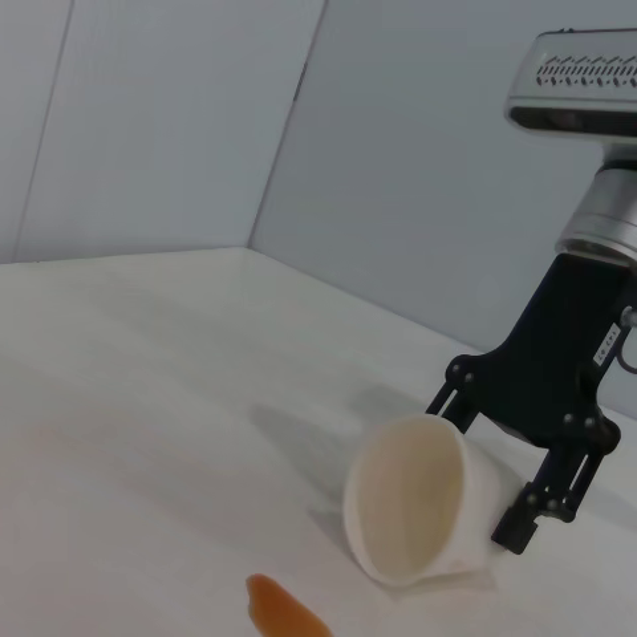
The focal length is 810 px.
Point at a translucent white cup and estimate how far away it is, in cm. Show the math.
Location: (429, 496)
Endpoints: (401, 586), (452, 425)
Apparent size = √((452 − 401)² + (586 − 425)²) = 169 px
Actual size ≈ 7.6 cm
Distance = focal length × actual size ÷ apparent size = 810 × 7.6 ÷ 169 = 36.4 cm
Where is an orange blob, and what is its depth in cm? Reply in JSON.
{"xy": [279, 616], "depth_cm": 32.6}
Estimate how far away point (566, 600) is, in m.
0.41
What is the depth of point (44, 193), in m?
0.62
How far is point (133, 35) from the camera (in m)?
0.62
